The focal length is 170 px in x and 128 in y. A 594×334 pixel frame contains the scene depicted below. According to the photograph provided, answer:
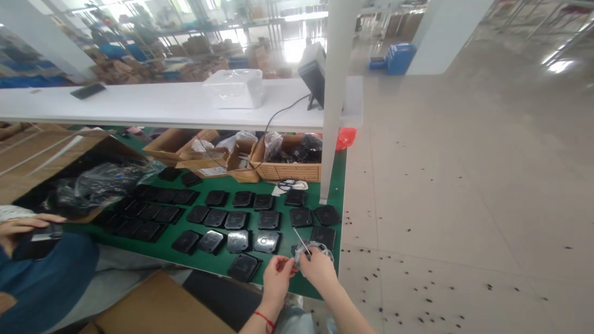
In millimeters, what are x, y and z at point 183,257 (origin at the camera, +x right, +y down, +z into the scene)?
(-416, 444, 586)

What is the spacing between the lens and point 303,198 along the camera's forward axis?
0.698 m

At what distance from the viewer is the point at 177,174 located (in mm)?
919

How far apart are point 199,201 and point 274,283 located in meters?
0.576

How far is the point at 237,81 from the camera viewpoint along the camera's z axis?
1.249 ft

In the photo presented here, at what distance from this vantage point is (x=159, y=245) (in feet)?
2.028

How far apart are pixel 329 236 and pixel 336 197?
207mm

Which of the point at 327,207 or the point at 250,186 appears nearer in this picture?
the point at 327,207

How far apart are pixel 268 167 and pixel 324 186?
25.5cm

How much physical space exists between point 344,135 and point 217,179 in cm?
69.9

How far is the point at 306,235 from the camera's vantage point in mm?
589

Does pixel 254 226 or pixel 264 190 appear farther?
pixel 264 190

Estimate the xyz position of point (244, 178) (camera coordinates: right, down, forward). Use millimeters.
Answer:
(-237, 66, 751)

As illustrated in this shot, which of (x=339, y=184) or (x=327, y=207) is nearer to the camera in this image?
(x=327, y=207)

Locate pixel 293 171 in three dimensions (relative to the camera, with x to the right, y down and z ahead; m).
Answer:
(-0.016, 0.028, 0.707)

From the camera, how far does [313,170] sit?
0.662 meters

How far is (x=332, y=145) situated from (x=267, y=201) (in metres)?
0.458

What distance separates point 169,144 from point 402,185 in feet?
5.984

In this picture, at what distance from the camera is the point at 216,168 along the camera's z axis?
2.691 ft

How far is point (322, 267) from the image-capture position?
0.391 m

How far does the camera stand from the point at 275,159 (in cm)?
85.7
